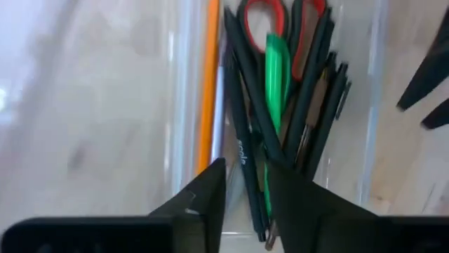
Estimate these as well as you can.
If you number the objects in this photo along a horizontal line so that the green pen at pixel [276, 70] gets a larger number than the orange pencil at pixel [207, 92], do you start counting from the left or right?
A) left B) right

A

If I drag the orange pencil at pixel [207, 92] straight away from the green pen at pixel [276, 70], which way does it move in the image, left or right?
A) left B) right

A

